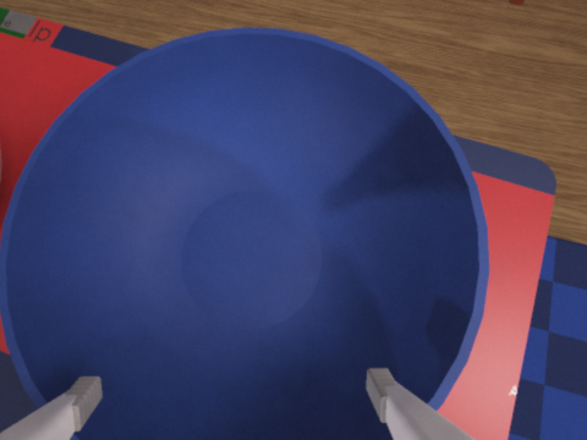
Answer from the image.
Q1. Checking: how far is the bowl at (243, 243) from my camera right now?
A1. Somewhere near 17.5 centimetres.

Q2. What's the camera depth reading for the point at (231, 434)?
A2. That's 13.1 centimetres.

Q3. Is the point at (80, 160) or the point at (239, 230) the nearer one?
A3. The point at (80, 160) is nearer.

Q4. what is distance of the point at (236, 389) to the camera
A4. About 14.8 centimetres from the camera.

